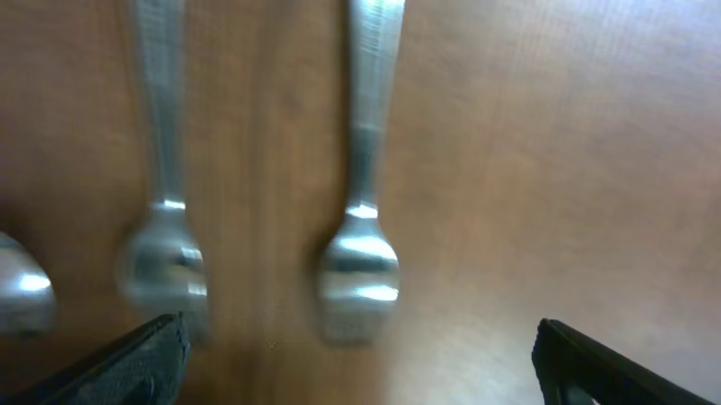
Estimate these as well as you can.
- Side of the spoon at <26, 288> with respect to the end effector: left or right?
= left
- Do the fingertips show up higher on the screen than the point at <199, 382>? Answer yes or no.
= Yes
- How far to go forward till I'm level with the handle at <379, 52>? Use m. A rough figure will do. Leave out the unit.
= 0.07
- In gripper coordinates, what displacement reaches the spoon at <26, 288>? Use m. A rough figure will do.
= 0.13 left; 0.02 down; 0.05 forward
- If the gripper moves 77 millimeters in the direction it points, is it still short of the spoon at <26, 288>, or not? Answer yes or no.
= No
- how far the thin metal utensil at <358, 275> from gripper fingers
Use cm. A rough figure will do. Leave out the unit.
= 6
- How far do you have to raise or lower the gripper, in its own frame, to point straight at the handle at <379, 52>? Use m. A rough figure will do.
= 0.07 up
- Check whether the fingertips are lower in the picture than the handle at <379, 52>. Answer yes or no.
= Yes
